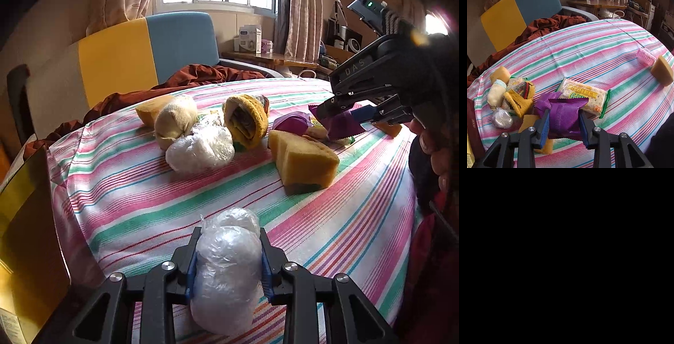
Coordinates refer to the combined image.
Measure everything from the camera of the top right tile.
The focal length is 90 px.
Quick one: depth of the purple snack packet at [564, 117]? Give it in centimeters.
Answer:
The depth is 10.4 cm.
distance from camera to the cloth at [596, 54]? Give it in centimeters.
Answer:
About 24.5 cm.
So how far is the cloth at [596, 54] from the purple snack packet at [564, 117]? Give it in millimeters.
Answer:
My estimate is 203 mm.
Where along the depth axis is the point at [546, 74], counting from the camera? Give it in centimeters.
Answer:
Close to 23.1 cm.
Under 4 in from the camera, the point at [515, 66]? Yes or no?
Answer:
no
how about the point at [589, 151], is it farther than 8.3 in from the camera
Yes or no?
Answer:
no
